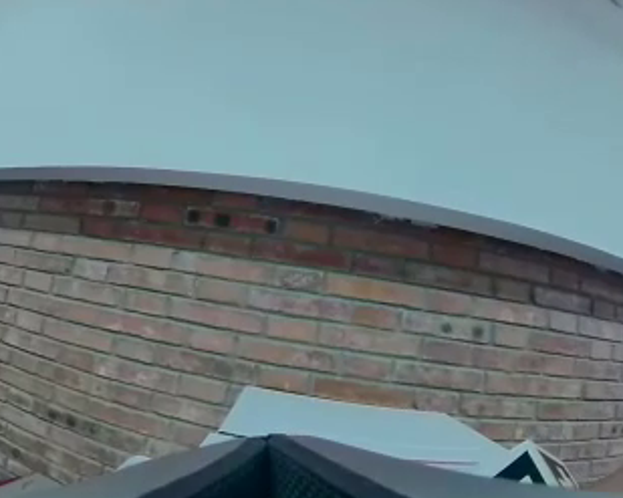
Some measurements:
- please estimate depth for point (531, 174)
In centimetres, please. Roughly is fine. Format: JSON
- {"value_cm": 66}
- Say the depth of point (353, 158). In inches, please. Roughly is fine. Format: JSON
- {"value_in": 25}
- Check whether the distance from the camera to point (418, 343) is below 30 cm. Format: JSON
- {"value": false}
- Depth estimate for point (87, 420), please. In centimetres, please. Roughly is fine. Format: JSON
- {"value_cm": 57}
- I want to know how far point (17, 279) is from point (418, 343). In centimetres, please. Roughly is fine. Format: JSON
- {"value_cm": 113}
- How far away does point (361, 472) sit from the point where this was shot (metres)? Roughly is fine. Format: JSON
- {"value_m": 0.07}
